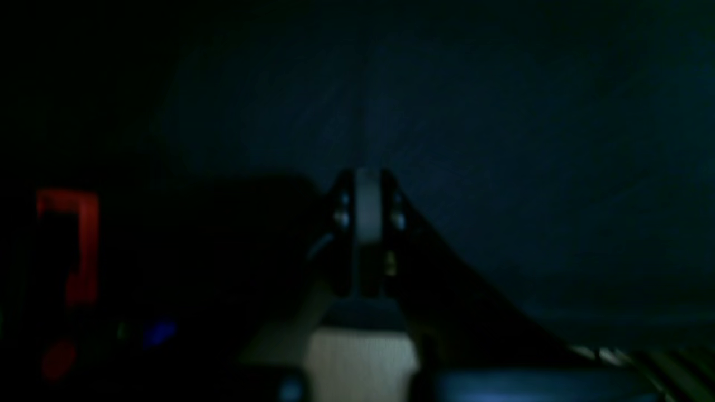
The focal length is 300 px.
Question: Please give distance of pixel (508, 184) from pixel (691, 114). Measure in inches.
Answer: 2.9

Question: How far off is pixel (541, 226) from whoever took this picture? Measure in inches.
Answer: 5.1

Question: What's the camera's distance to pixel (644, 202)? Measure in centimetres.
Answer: 12.3

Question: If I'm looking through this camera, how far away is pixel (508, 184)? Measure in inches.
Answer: 5.1

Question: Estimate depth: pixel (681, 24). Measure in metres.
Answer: 0.112

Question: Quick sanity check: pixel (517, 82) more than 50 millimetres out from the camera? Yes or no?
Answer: yes

